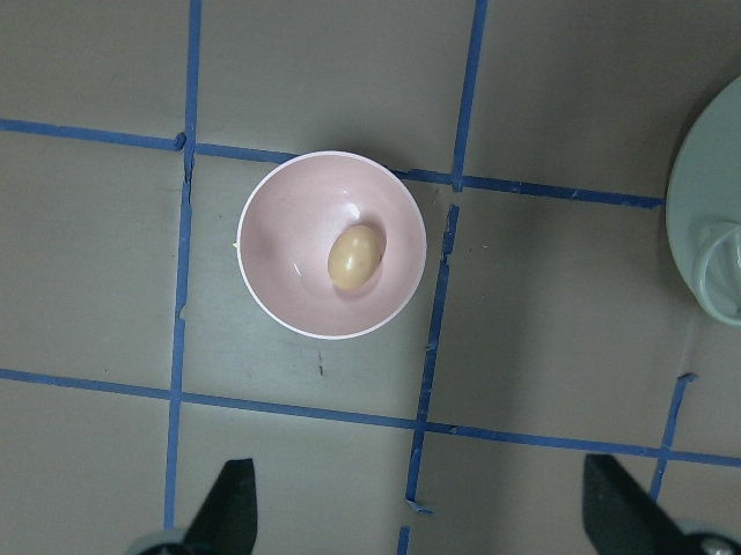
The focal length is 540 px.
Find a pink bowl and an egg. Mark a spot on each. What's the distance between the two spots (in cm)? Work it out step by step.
Pink bowl: pixel (320, 193), depth: about 47.0 cm
Egg: pixel (356, 253), depth: about 46.2 cm
Offset across the image: about 6.2 cm
Depth offset = 47.0 - 46.2 = 0.8 cm
Distance = sqrt(offset across the image^2 + depth offset^2) = sqrt(6.2^2 + 0.8^2) = 6.3 cm
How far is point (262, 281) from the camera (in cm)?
44.4
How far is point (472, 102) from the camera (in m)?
0.462
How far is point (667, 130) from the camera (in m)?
0.462
